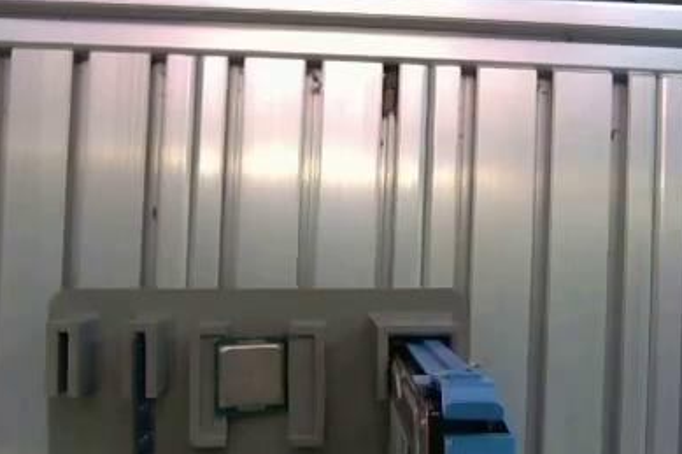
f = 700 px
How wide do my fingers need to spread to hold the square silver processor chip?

32mm

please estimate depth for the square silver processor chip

335mm

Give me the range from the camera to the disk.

192mm

